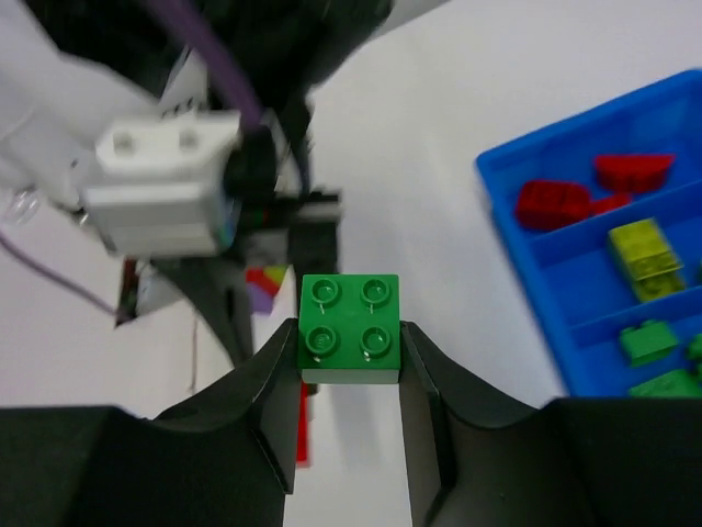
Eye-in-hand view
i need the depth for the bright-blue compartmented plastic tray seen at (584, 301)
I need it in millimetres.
376 millimetres
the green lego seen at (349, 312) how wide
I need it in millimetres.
31 millimetres
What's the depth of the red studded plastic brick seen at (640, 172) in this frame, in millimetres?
381 millimetres
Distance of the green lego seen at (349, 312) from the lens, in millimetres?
141 millimetres
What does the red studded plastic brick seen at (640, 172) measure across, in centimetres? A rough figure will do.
3 centimetres
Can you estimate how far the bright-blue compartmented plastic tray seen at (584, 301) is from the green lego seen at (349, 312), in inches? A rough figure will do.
12 inches
